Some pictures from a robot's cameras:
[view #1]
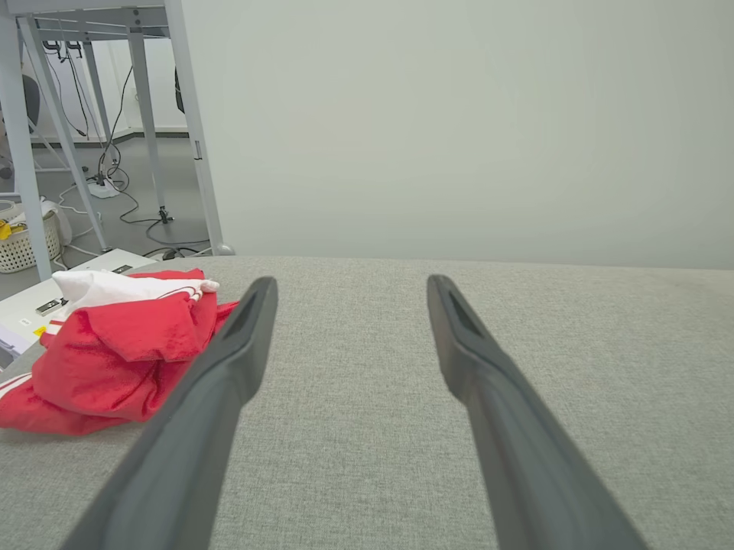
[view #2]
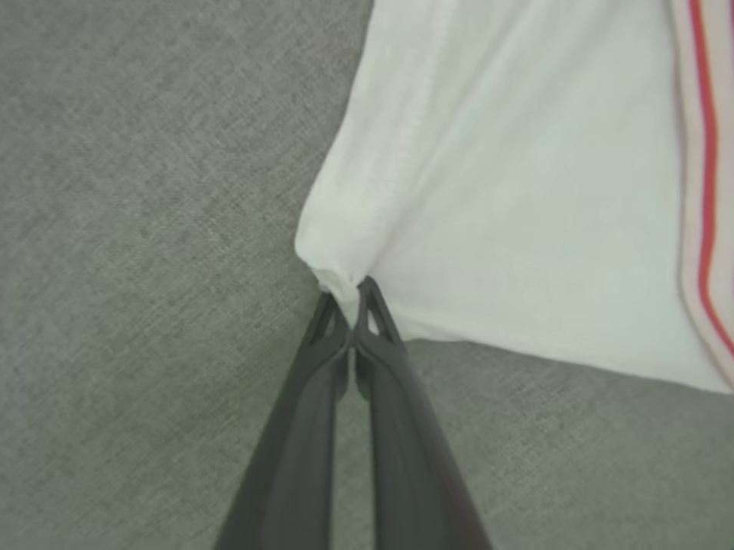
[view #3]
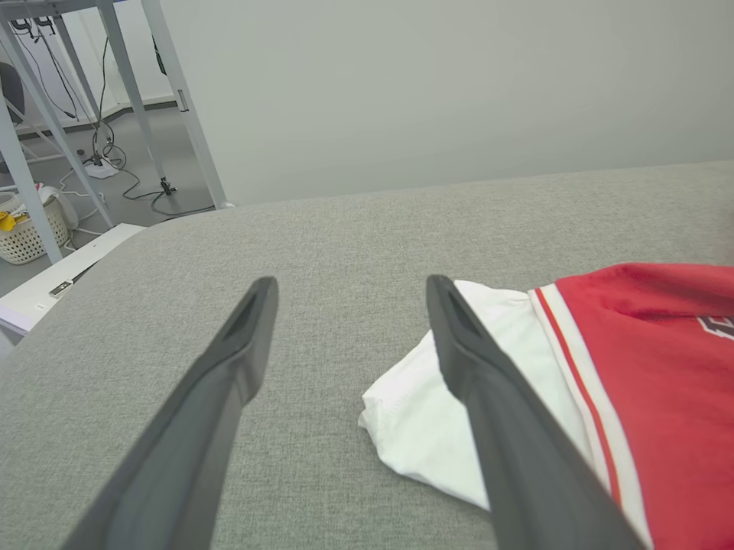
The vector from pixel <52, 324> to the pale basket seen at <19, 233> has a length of 0.964 m.
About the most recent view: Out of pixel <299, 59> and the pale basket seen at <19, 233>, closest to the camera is pixel <299, 59>.
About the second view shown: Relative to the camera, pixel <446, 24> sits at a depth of 0.085 m.
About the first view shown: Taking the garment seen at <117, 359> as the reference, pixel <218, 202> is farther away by 0.452 m.
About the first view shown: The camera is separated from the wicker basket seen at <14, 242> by 0.942 m.
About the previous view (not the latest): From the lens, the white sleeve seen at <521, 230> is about 0.100 m away.
